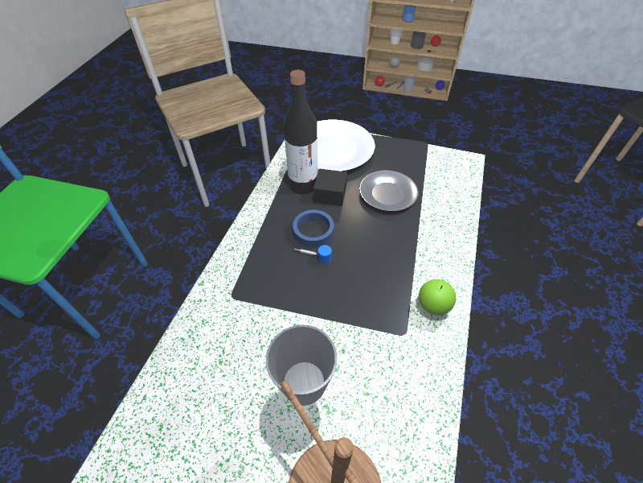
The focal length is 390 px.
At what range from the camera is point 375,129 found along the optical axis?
8.312 feet

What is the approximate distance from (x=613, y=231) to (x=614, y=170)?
20.49 inches

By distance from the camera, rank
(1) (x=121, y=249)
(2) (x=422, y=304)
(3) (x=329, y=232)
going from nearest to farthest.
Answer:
(2) (x=422, y=304)
(3) (x=329, y=232)
(1) (x=121, y=249)

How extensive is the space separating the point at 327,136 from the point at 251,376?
2.358 ft

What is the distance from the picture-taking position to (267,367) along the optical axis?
0.485 metres

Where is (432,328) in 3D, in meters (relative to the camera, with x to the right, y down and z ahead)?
(0.217, 0.169, 0.761)

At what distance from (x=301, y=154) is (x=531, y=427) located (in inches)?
50.80

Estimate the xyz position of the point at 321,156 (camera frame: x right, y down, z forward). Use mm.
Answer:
(1, -236, 1082)

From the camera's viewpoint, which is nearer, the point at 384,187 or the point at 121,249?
the point at 384,187

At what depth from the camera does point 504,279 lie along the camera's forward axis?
1.801 metres

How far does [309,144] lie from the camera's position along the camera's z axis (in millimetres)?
881

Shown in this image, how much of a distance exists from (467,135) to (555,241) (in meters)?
0.899

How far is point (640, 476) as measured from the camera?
1.306 m

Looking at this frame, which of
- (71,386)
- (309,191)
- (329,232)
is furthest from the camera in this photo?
(71,386)

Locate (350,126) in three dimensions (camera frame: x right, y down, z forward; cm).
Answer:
(8.6, -33.8, 114.4)

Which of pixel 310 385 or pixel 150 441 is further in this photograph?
pixel 150 441

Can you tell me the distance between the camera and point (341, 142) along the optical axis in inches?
44.20

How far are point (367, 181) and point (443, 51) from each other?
2.015m

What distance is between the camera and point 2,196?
1.498 m

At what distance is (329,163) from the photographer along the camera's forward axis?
1.065 metres

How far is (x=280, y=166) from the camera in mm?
1064

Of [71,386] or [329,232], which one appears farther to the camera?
[71,386]

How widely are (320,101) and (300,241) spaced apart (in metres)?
2.096
